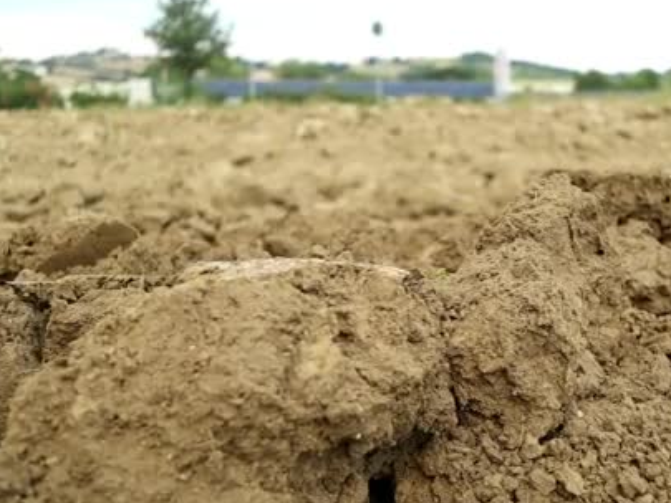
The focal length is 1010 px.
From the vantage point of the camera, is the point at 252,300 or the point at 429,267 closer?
the point at 252,300

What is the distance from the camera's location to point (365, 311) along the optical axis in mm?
2103

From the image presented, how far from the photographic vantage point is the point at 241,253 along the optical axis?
3984mm

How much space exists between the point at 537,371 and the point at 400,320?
0.34 metres

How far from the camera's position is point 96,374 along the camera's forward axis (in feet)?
6.34

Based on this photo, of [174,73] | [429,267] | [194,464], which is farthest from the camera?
[174,73]

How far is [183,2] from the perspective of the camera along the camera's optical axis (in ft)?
87.2

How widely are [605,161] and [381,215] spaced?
2.09m

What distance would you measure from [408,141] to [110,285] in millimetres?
6000

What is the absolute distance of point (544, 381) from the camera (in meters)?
2.20

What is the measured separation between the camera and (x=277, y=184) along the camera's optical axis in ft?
23.8

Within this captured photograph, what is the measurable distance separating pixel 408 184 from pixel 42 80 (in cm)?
1387

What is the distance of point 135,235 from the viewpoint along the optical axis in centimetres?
398

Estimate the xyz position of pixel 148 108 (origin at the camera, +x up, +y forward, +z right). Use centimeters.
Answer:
(172, 1234, -225)

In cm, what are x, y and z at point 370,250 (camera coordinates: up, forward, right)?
(0, 435, 15)

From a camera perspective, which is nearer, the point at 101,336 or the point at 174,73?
the point at 101,336

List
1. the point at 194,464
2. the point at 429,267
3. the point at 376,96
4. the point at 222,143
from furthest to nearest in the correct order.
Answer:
the point at 376,96 > the point at 222,143 > the point at 429,267 > the point at 194,464

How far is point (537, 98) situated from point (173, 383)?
12321 mm

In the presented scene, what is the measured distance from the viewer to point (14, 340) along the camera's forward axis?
245cm

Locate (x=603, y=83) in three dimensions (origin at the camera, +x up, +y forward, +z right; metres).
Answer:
(5.51, 32.70, 8.79)

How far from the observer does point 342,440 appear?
1.93m

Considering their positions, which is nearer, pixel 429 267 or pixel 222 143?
pixel 429 267

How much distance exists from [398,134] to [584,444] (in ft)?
21.8
